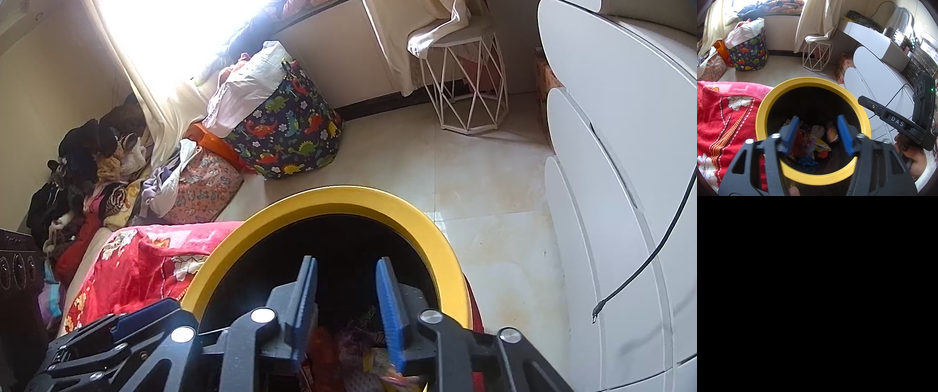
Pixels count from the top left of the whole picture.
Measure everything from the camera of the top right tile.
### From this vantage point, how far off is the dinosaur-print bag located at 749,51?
70.8 centimeters.

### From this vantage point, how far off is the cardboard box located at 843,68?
101.2 centimeters.

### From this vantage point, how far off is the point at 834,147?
31.3 centimeters.

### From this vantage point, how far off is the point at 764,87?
27.0 centimeters.

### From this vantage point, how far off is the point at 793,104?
27.7 centimeters.

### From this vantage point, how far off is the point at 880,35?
35.8 centimeters.

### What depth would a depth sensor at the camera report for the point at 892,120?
9.2 centimeters.

